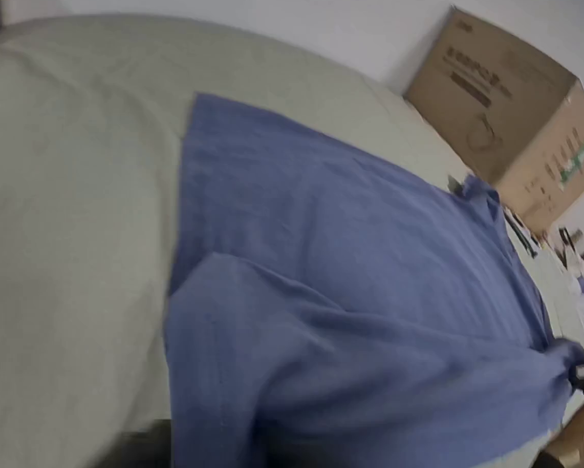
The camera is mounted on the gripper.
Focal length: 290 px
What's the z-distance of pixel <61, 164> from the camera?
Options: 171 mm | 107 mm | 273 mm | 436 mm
171 mm

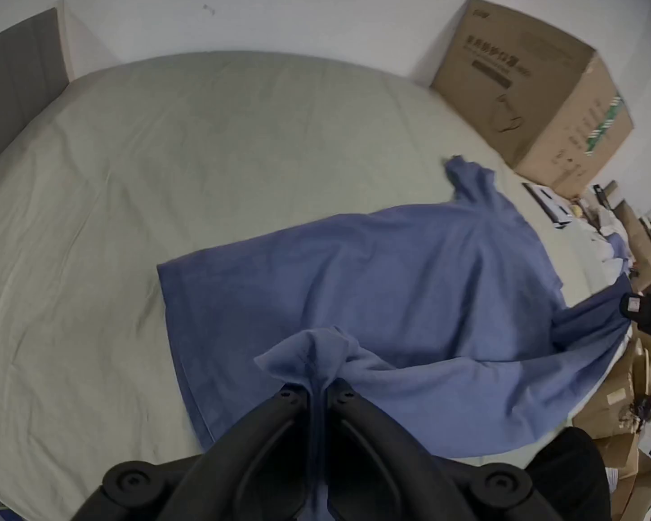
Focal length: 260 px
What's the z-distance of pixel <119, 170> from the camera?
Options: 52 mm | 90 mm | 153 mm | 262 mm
262 mm

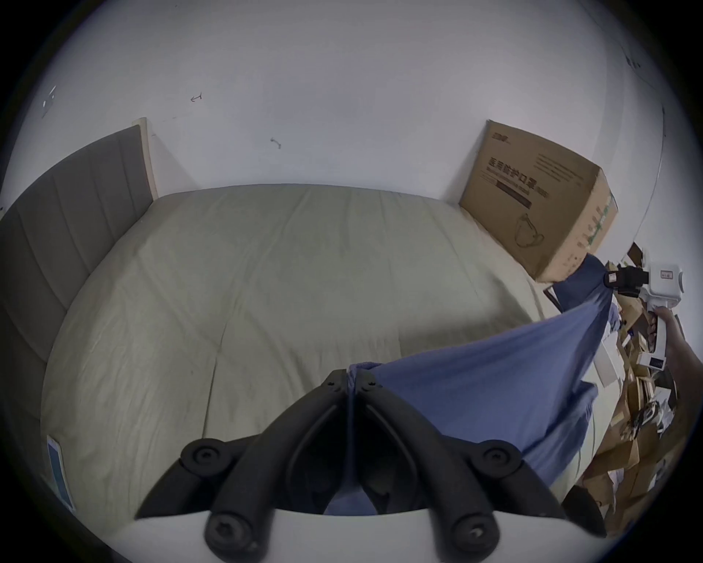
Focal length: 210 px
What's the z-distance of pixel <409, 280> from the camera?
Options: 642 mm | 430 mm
430 mm

